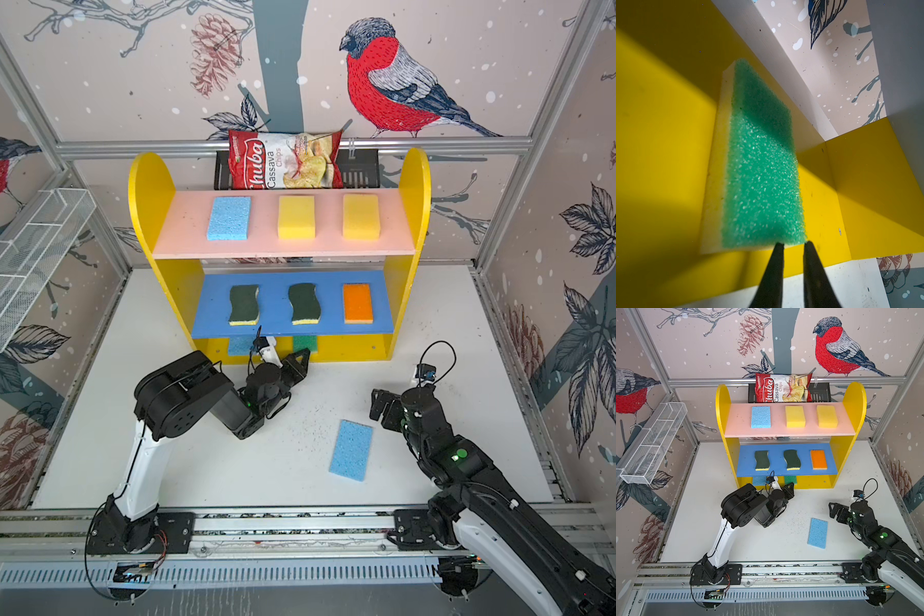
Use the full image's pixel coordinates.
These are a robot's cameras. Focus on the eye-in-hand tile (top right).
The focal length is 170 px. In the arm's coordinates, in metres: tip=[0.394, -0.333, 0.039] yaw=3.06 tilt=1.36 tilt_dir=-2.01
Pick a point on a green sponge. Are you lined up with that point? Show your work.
Green sponge: at (764, 173)
Spot straight below the gripper: (755, 256)
Error right in the picture ≈ -0.022 m (measured parallel to the ground, though from here the point appears right of the landing spot)
Error up in the picture ≈ 0.036 m
Picture right, in the arm's axes = (cos(yaw), sin(yaw)) = (cos(3.06), sin(3.06)) = (-0.997, 0.082)
Picture up, in the arm's axes = (-sin(yaw), cos(yaw)) = (-0.082, -0.997)
Move = error right × picture right + error up × picture up = -0.022 × (-0.997, 0.082) + 0.036 × (-0.082, -0.997) = (0.019, -0.038) m
Target = tip + move = (0.394, -0.333) + (0.019, -0.038) = (0.413, -0.371) m
Distance to move = √(0.019² + (-0.038)²) = 0.042 m
Lined up (within 0.02 m)? 0.042 ≥ 0.02, so no
